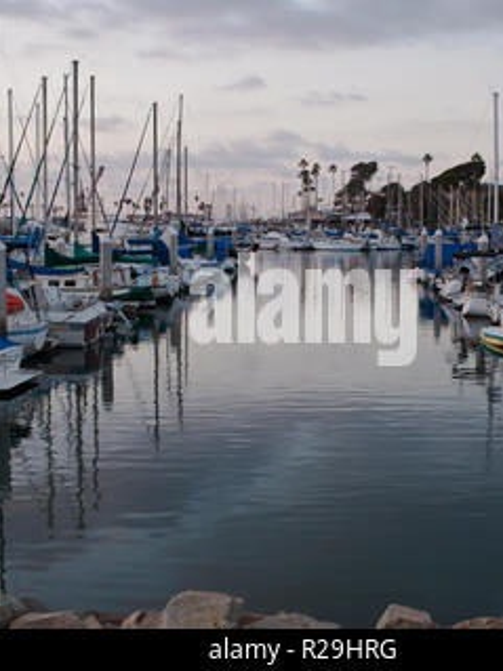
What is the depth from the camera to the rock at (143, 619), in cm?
947.7
